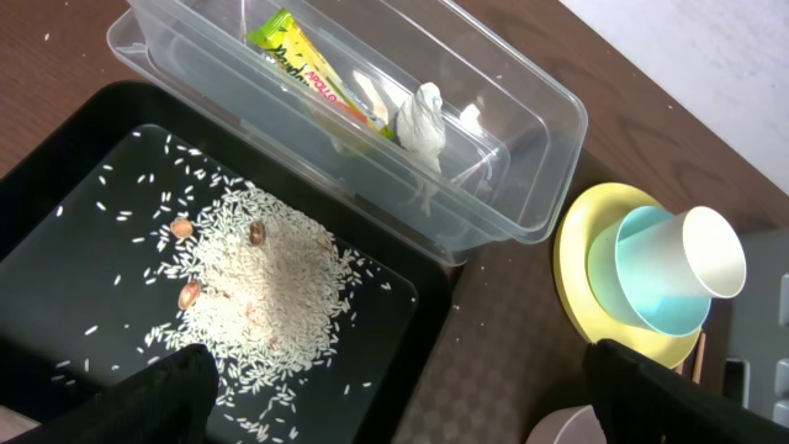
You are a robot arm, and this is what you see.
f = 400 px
Q: How far left/right must the TCP travel to sit in line with the black tray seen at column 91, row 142? A rough figure will do. Answer in a sentence.
A: The lateral shift required before the jaws line up with the black tray is 8 inches left.
Q: Report the distance the black tray lies ahead of the fingertips along the gripper's heading. A rough figure will do. Answer in a sentence.
A: The gripper's remaining advance to be level with the black tray is 7 inches.
